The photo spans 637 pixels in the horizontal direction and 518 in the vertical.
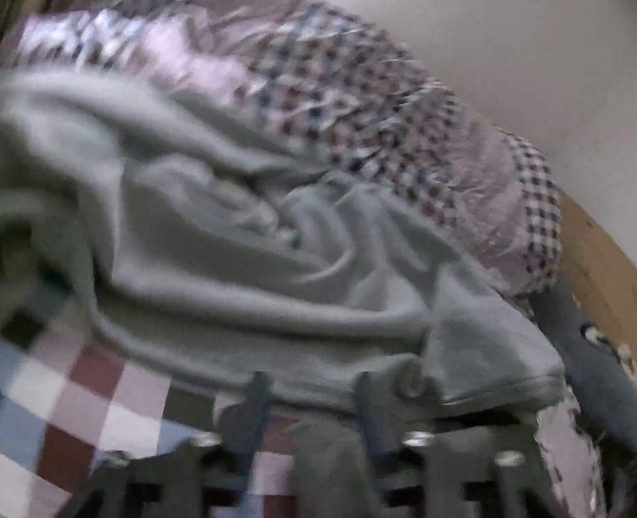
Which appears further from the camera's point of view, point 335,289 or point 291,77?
point 291,77

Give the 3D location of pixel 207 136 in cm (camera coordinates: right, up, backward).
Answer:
(-10.4, 12.1, -26.7)

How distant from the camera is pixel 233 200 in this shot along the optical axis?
0.208 meters

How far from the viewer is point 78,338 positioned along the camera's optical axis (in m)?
0.110

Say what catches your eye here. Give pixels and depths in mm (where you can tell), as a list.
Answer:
- checked quilt (366, 107): 638 mm
- pale grey-green garment (226, 256): 182 mm
- checked bedspread (16, 406)
- wooden headboard (615, 281)

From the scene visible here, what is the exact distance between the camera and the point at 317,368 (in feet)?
0.546

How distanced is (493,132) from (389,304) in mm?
877

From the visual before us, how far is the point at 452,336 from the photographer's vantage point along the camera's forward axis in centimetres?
20.8

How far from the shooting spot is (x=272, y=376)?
152mm

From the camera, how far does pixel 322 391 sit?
0.159m

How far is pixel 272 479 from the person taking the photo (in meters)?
0.111

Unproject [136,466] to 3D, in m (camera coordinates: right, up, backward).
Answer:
(-0.047, -0.051, -0.054)

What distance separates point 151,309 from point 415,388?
0.596 ft

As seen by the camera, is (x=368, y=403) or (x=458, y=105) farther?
(x=458, y=105)

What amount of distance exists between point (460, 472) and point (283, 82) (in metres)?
0.592

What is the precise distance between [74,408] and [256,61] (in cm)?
61.9

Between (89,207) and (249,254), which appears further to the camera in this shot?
(249,254)

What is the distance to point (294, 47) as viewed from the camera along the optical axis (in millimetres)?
539
